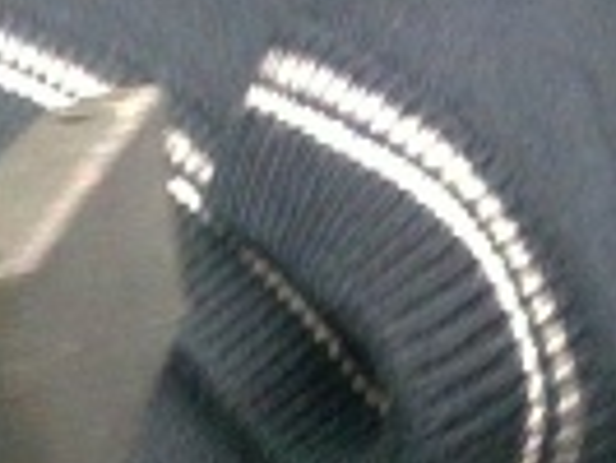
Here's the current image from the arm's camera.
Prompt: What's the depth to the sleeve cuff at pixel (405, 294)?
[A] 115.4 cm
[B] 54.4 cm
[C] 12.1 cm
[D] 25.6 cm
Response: [C] 12.1 cm

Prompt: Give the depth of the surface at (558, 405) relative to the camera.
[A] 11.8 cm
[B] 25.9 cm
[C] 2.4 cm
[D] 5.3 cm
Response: [A] 11.8 cm

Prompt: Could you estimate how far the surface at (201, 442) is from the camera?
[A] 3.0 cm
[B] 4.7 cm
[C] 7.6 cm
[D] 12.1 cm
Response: [D] 12.1 cm

